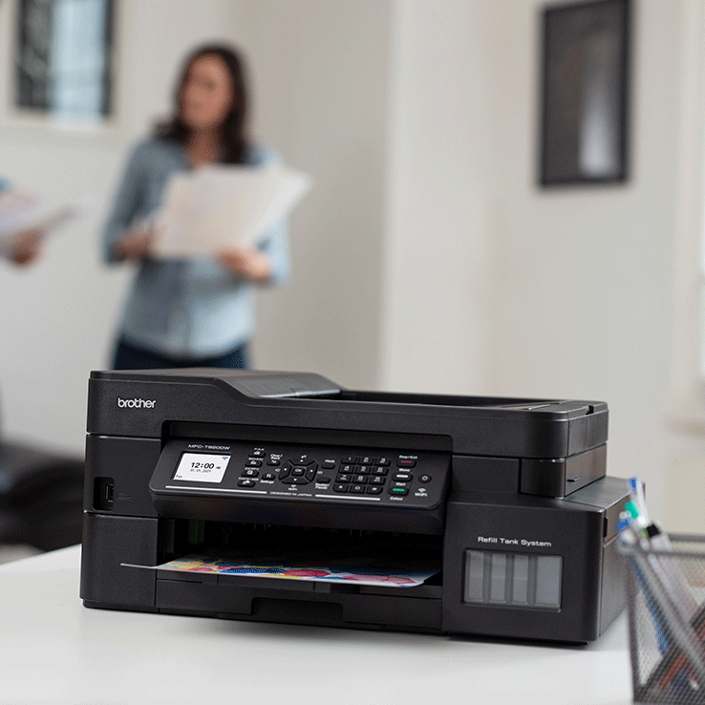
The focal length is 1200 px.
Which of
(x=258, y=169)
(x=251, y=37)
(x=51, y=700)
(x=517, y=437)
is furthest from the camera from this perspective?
(x=251, y=37)

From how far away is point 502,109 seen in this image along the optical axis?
393 centimetres

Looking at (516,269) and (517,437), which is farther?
(516,269)

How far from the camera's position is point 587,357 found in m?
3.70

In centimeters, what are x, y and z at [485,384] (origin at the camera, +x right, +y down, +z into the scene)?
(44, 11, 397)

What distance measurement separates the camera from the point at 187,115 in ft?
10.3

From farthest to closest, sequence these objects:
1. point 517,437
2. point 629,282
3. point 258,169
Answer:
1. point 629,282
2. point 258,169
3. point 517,437

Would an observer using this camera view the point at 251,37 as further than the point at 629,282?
Yes

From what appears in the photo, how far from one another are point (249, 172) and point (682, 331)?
139cm

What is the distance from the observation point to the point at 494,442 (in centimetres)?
109

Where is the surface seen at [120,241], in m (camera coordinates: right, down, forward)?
(-0.60, -0.29, 3.10)

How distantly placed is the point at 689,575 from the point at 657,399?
271 centimetres

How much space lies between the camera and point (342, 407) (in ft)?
3.68

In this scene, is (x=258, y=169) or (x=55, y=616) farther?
(x=258, y=169)

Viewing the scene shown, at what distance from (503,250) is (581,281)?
33 centimetres

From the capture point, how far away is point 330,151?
3900 mm

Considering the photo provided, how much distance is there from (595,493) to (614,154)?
8.56 feet

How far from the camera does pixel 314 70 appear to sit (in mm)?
3950

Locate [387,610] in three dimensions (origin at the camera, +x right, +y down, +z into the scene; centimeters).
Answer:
(3, 23, 109)

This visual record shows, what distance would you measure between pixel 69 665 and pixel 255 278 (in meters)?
2.14

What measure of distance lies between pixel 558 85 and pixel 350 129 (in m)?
0.67

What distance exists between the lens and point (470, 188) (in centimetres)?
386

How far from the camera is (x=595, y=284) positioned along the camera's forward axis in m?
3.67
